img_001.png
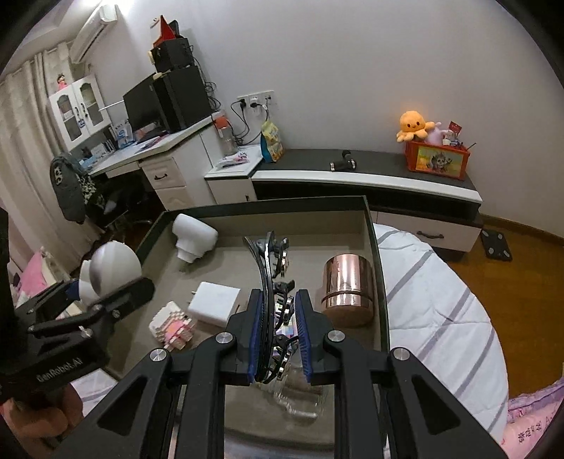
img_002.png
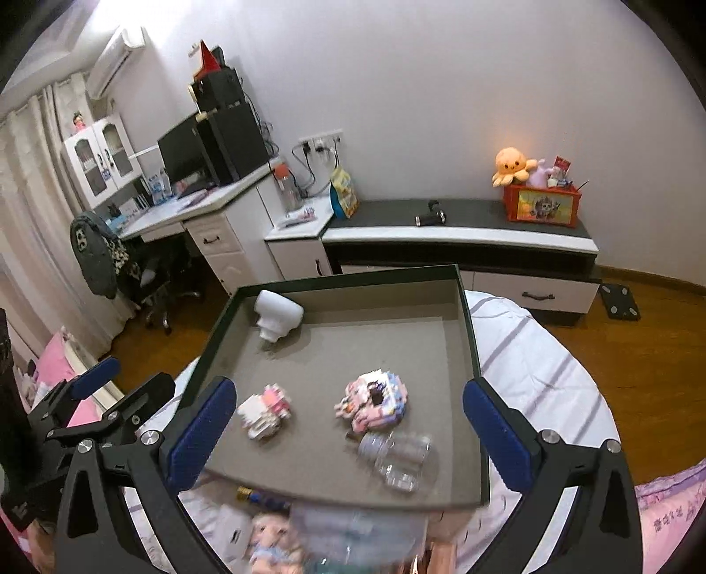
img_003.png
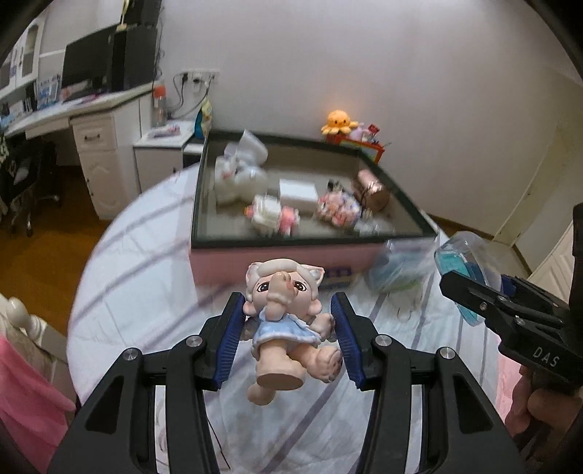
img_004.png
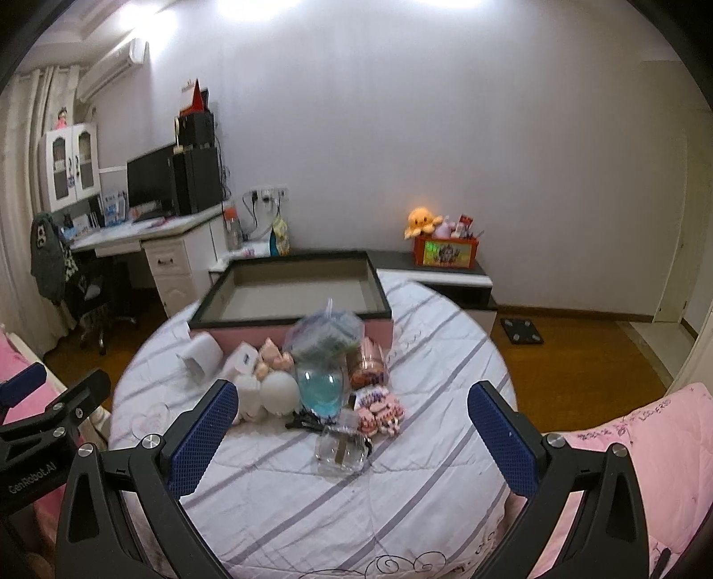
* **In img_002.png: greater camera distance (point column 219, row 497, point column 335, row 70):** Point column 335, row 70.
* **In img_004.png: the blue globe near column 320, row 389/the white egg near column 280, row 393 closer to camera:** The white egg.
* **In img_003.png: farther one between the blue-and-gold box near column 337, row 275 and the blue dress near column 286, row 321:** The blue-and-gold box.
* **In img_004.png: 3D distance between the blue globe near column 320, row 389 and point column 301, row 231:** 1409 millimetres.
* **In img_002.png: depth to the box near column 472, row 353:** 206 millimetres.
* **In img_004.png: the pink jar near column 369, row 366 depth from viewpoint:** 295 millimetres.
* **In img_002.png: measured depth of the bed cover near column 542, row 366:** 216 millimetres.
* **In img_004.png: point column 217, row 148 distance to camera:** 1323 millimetres.
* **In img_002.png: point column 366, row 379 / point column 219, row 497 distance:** 197 millimetres.
